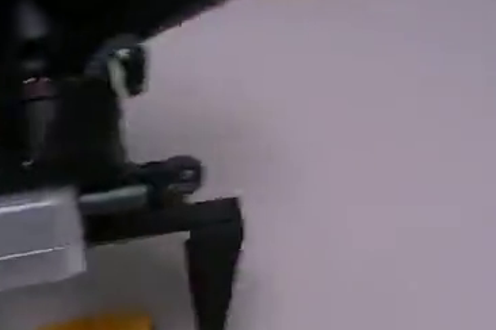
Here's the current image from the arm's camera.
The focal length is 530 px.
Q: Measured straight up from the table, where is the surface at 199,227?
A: about 76 mm
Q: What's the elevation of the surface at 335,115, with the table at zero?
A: about 0 mm
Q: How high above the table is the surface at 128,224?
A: about 82 mm
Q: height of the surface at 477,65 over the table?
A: about 0 mm
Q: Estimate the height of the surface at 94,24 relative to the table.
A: about 130 mm
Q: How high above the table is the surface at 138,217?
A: about 83 mm
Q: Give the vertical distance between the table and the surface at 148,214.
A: about 83 mm
